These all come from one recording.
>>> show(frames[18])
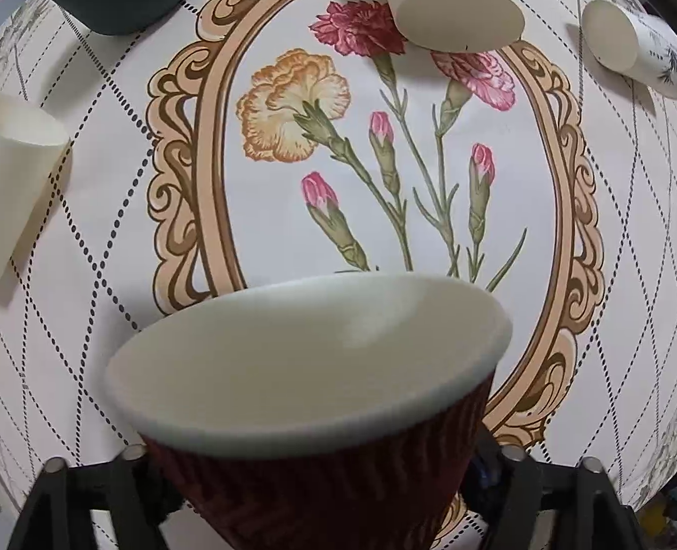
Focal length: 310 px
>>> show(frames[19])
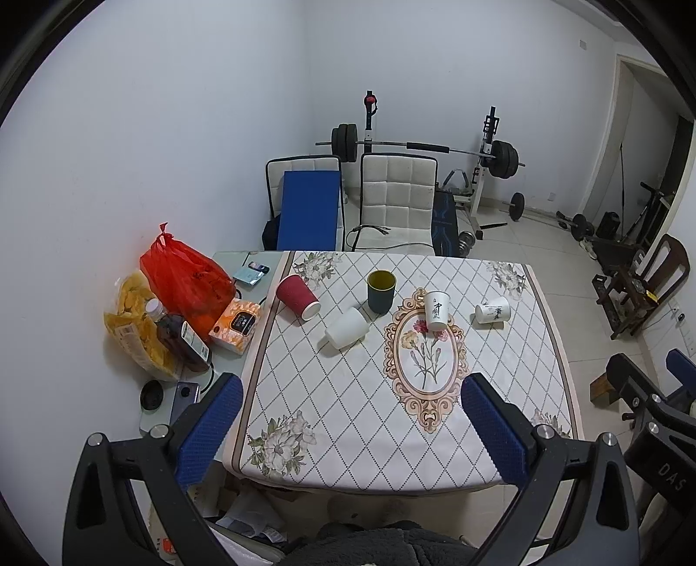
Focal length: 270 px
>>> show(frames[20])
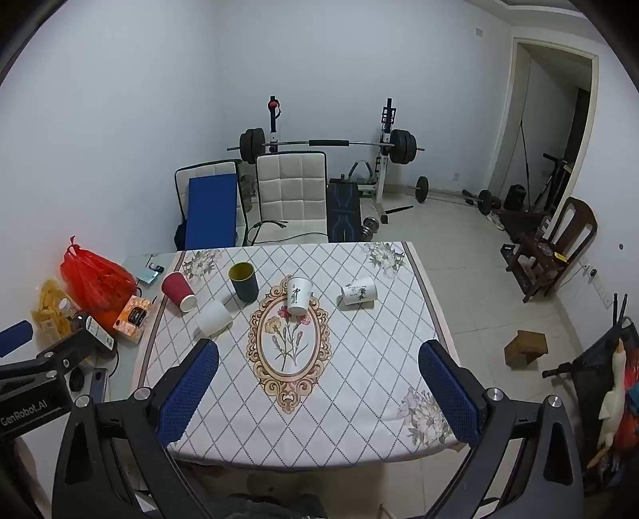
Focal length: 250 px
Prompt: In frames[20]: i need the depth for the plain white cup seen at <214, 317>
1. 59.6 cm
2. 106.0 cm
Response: 1. 59.6 cm

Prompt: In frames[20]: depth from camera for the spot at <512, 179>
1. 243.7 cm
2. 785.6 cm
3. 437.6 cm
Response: 1. 243.7 cm

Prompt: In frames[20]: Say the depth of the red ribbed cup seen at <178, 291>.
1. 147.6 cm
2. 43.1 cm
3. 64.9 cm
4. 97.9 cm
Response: 3. 64.9 cm

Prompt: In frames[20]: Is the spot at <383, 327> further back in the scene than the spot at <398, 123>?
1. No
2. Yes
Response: 1. No

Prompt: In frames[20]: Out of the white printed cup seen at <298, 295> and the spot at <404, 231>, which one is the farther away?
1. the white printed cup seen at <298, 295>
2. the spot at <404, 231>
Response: 2. the spot at <404, 231>

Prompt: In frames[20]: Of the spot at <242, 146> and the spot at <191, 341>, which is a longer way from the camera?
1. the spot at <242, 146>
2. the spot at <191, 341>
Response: 1. the spot at <242, 146>

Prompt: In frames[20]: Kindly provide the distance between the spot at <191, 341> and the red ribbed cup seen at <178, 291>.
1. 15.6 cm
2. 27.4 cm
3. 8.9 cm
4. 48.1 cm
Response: 1. 15.6 cm

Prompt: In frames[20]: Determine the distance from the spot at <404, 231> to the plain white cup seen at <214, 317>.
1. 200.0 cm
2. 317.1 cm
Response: 1. 200.0 cm

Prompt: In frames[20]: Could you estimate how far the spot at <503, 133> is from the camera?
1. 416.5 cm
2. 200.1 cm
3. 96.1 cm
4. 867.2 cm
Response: 2. 200.1 cm

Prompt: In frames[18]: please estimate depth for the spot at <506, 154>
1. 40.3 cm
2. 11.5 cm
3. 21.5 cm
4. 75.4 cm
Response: 2. 11.5 cm

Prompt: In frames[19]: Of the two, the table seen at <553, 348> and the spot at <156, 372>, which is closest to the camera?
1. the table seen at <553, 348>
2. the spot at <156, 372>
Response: 2. the spot at <156, 372>

